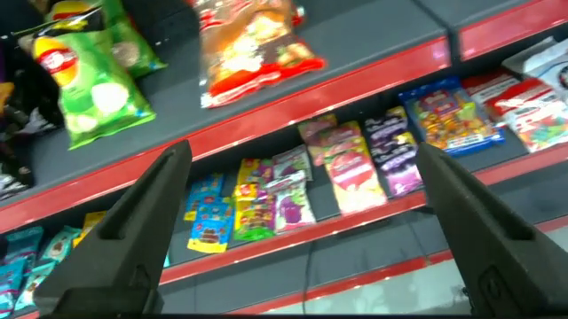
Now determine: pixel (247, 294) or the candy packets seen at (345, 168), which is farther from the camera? It would be pixel (247, 294).
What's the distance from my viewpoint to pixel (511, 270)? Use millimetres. Around 74 millimetres.
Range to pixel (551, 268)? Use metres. 0.071 metres.
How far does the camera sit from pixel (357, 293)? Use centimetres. Depth: 101.7 centimetres.
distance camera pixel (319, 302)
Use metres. The depth is 1.032 metres.
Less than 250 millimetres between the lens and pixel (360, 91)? No
